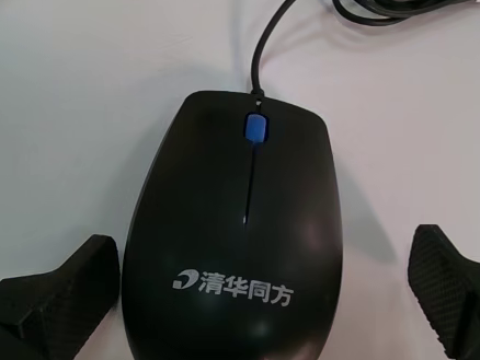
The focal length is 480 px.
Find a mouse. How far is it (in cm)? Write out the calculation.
Pixel: (235, 236)
Opposite edges: (126, 241), (340, 277)
Size in pixels = √((340 - 126)² + (277 - 241)²) = 217 px
Physical size ≈ 5.8 cm
Distance = focal length × physical size / size in pixels = 480 × 5.8 / 217 = 12.8 cm
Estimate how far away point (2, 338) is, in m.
0.090
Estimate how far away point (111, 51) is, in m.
0.180
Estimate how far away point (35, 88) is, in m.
0.168
